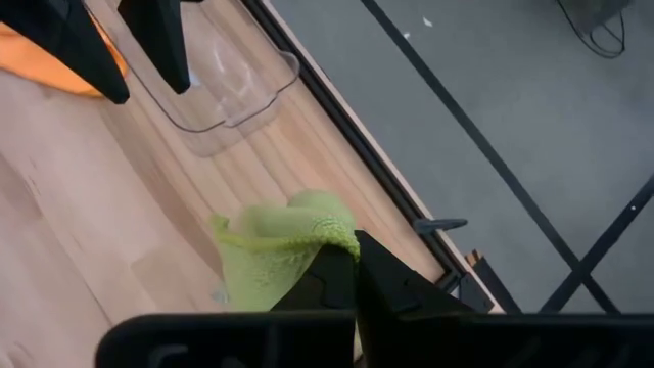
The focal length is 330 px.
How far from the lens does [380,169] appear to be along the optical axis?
517mm

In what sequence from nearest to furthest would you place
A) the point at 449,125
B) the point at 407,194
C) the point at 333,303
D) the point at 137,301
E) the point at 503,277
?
1. the point at 333,303
2. the point at 137,301
3. the point at 407,194
4. the point at 503,277
5. the point at 449,125

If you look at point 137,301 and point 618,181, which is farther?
point 618,181

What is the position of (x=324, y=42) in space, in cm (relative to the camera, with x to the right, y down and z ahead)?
(-0.3, -69.7, 162.5)

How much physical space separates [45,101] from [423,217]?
0.544 meters

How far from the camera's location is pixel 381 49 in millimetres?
1704

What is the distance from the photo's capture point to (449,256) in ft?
1.654

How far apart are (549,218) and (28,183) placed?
197.7 cm

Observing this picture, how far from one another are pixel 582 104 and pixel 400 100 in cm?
121.6

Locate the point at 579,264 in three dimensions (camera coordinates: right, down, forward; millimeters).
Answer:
(1268, 392, 1645)

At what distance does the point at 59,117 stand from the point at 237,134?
226mm

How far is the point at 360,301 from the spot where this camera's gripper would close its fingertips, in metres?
0.024

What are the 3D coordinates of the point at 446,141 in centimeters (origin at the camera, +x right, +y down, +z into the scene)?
(59.8, -21.6, 165.0)

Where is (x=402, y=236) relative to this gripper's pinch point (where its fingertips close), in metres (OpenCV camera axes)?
(0.106, 0.059, 0.395)

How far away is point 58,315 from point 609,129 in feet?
8.540

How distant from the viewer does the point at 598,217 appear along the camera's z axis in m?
1.759

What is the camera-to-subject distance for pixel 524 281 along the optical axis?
1.539 m

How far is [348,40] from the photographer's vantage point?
1668mm

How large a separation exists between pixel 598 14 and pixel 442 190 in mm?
1759

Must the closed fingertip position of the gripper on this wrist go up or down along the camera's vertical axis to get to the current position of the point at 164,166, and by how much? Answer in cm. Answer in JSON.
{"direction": "up", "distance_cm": 4.4}

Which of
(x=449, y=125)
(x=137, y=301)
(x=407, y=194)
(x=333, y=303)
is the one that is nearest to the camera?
(x=333, y=303)

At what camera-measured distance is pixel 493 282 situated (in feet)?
4.915

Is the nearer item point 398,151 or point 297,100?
point 297,100

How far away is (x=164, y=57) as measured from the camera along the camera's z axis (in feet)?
0.634

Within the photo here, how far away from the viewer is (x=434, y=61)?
1.774 meters

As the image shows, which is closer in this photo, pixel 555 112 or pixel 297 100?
pixel 297 100

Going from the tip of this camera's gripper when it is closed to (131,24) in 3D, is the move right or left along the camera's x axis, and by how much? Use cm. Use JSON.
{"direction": "left", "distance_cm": 13.0}
